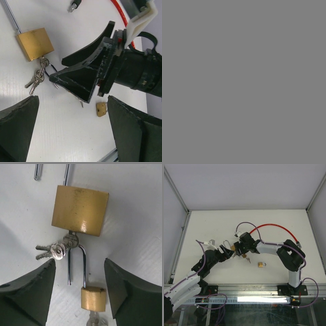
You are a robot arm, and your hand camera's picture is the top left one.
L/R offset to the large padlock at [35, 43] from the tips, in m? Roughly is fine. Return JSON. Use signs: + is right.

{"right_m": -0.06}

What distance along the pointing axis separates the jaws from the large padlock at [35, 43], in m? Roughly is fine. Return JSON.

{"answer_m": 0.11}

